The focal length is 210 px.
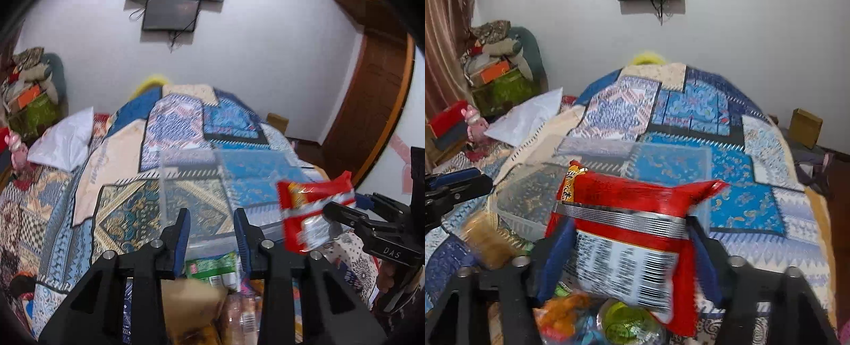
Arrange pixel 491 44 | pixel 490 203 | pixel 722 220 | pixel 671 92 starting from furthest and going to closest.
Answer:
pixel 491 44 → pixel 671 92 → pixel 490 203 → pixel 722 220

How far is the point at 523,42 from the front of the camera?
1.24m

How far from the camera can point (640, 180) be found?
333 mm

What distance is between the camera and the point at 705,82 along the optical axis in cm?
55.1

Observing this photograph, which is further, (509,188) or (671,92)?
(671,92)

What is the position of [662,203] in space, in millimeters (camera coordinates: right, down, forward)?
(12, 16, 106)

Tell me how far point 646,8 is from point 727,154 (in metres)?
1.19

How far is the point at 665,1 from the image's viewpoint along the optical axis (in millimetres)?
956

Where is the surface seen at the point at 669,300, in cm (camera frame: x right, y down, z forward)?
(1.8, 7.0, 9.9)

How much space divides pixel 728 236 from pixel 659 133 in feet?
0.96

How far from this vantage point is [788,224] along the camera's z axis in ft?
0.80

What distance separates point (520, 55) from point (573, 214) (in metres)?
1.72

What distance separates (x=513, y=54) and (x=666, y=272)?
5.833ft

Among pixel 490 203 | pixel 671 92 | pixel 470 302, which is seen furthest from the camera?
pixel 671 92

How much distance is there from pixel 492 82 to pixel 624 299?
5.424ft

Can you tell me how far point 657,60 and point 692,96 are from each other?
906mm

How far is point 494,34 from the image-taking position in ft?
3.91

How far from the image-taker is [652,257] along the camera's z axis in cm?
10.0

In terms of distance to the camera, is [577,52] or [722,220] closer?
[722,220]

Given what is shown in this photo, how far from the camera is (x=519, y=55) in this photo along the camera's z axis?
4.134ft

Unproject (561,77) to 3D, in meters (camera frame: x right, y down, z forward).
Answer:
(-0.622, -0.789, 1.529)

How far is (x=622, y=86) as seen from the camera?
542mm

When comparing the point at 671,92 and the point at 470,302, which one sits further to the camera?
the point at 671,92
